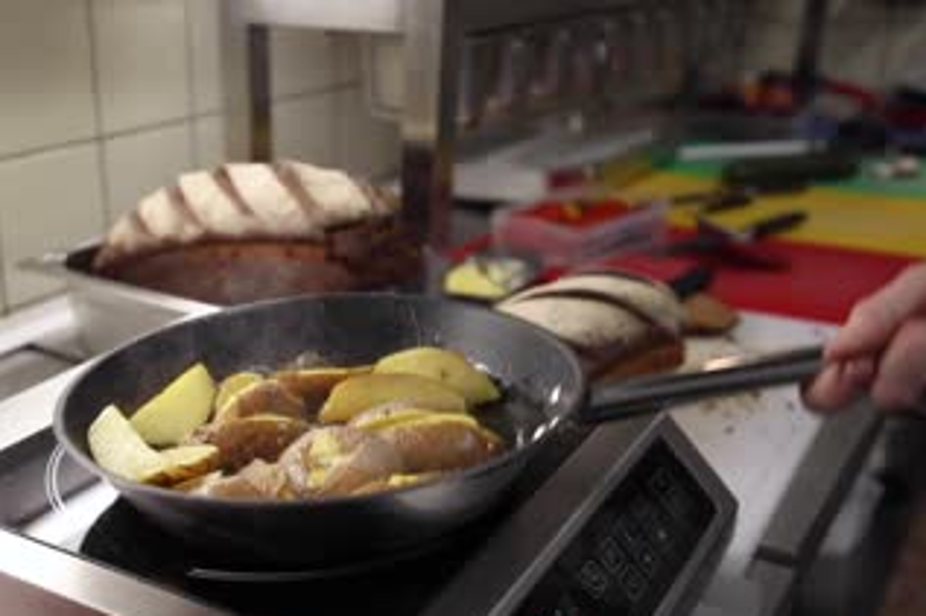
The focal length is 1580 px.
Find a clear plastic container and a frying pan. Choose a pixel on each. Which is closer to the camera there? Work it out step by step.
Clear plastic container: pixel (576, 237), depth ~ 150.0 cm
Frying pan: pixel (360, 343), depth ~ 95.4 cm
Depths: 95.4 < 150.0
Closer: frying pan
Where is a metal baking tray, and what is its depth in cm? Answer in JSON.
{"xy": [141, 305], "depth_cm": 113.8}
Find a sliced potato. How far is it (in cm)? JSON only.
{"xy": [389, 392], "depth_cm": 85.8}
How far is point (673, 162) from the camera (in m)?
2.038
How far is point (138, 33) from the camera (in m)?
1.397
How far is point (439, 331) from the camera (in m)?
0.944
